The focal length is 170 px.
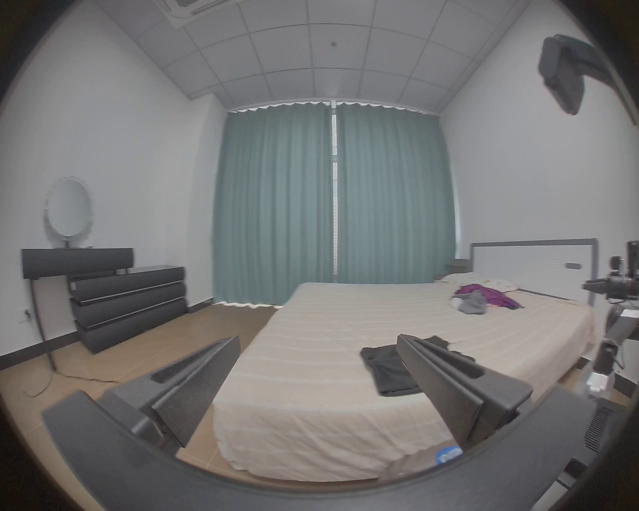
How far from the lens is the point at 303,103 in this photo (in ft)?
6.562

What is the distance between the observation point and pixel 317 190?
2.027 meters

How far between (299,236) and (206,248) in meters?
1.231

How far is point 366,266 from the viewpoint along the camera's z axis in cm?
203.4

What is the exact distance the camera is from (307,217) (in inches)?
80.68

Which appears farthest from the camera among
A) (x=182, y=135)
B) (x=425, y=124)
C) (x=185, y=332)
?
(x=425, y=124)

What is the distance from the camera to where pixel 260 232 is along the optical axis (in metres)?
2.088

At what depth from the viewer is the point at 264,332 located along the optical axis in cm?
63.2

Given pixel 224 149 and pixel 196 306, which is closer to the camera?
pixel 196 306

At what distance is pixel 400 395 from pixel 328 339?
0.333m

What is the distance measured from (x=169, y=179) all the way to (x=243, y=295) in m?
1.781

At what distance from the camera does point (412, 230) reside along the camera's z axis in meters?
1.996

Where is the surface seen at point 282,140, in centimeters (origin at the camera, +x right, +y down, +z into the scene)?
(-49.1, -154.4, 202.6)

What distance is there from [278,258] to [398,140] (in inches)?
88.69

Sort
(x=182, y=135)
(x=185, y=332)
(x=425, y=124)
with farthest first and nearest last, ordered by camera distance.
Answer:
(x=425, y=124)
(x=182, y=135)
(x=185, y=332)

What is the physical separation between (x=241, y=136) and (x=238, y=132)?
0.380 feet

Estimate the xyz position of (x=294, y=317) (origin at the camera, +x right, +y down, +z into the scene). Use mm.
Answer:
(-122, 302, 811)

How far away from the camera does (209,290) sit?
6.746 ft

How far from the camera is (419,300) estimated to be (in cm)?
107.9

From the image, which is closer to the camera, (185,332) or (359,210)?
(185,332)

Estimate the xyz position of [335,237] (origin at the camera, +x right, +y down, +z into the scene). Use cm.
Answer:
(19.6, -22.4, 203.9)

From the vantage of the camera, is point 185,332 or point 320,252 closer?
point 185,332

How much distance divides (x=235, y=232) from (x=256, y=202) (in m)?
0.478
